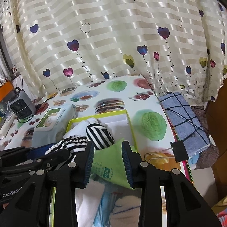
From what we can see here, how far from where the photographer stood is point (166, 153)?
19.3 cm

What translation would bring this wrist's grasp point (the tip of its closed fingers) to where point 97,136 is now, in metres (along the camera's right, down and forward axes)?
(-0.022, 0.001, 0.064)

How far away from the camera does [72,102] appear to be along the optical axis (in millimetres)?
409

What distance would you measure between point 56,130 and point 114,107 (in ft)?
0.61

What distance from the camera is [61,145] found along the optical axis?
0.16 metres

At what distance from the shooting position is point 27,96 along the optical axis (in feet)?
1.16

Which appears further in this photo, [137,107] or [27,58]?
[27,58]

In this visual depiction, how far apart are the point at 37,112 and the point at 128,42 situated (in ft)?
1.73

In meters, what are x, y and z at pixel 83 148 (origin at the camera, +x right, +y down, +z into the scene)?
(-0.047, 0.054, 0.158)

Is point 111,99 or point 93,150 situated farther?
point 111,99

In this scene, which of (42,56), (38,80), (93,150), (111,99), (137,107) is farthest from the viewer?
(38,80)

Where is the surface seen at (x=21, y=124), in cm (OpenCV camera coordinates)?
(-43.0, 5.0, 36.9)

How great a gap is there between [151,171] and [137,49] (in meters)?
0.47

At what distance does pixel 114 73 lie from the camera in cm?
52.2

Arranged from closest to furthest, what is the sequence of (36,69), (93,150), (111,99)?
(93,150) → (111,99) → (36,69)

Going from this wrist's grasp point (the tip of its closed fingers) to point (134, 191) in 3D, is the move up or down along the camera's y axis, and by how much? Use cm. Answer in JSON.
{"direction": "down", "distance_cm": 7.7}

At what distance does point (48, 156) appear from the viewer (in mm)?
110

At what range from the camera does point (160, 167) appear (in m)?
0.17

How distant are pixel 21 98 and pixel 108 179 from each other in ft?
1.48

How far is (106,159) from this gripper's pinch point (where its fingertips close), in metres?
0.05

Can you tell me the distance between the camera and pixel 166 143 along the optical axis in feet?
0.69

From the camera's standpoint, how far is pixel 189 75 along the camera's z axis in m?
0.48

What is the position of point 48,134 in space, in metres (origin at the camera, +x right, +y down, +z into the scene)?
(-0.147, 0.047, 0.206)

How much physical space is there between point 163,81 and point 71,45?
52.6cm

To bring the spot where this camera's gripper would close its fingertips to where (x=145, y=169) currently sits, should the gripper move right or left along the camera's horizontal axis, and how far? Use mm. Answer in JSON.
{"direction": "right", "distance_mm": 31}

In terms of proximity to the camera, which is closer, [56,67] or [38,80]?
[56,67]

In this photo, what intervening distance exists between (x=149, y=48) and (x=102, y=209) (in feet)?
1.79
